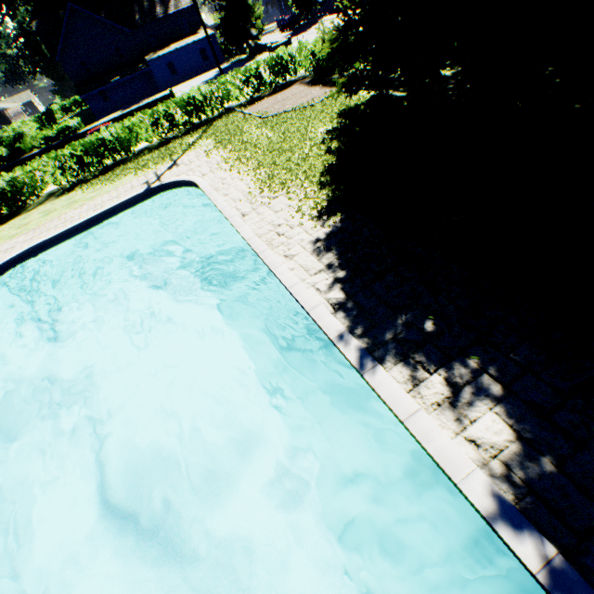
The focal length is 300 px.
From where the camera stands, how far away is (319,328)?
226 inches

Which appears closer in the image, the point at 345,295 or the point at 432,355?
the point at 432,355

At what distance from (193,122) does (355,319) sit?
19.9 m

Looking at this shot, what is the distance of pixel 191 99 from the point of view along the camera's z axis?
1852 cm

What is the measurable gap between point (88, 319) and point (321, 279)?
11.8 metres

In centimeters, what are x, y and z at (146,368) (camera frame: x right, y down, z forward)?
(-486, 229, 956)

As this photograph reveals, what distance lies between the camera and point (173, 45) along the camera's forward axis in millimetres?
41781

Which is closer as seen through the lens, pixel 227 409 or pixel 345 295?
pixel 345 295

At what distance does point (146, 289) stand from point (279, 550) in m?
11.4

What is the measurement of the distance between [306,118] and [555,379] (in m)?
14.1

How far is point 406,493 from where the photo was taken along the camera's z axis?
16.9 ft

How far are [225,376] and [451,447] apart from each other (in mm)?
6131

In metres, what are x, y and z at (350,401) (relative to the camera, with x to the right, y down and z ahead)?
(1.20, 2.34, 6.66)

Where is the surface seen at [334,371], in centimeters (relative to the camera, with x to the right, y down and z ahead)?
(91, 180, 715)

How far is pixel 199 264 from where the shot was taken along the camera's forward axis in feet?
43.9

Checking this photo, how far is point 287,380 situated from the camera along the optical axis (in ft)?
24.9

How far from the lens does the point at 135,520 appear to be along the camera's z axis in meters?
6.27

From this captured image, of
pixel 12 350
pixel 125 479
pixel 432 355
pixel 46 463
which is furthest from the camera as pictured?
pixel 12 350

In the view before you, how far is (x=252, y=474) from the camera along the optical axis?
6.19 metres

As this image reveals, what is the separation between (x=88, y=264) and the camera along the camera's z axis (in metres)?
14.0

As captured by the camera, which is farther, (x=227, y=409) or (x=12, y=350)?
(x=12, y=350)

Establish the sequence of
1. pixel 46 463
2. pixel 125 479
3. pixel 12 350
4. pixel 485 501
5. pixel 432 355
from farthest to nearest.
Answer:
1. pixel 12 350
2. pixel 46 463
3. pixel 125 479
4. pixel 432 355
5. pixel 485 501

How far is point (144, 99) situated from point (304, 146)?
138 ft
